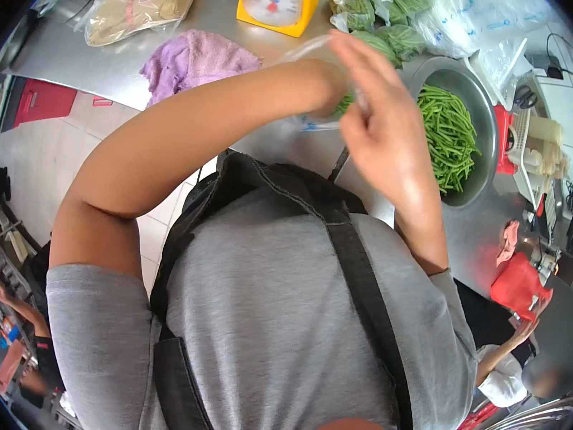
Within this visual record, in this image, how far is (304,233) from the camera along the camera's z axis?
191mm

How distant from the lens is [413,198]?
15.7cm

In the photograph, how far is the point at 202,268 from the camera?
0.474 feet

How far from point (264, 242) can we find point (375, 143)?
114 mm

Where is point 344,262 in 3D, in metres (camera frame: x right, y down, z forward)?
(0.045, 0.037, 0.165)

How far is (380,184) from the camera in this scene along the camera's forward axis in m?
0.159

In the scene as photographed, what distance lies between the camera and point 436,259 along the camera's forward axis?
9.01 inches

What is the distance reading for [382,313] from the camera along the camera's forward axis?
0.143 m

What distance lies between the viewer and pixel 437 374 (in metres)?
0.118

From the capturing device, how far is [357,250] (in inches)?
6.81

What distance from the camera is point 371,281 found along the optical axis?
158 mm

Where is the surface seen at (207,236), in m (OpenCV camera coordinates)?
(-0.062, 0.016, 0.164)

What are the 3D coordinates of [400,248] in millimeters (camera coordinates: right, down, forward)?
(105, 30, 183)
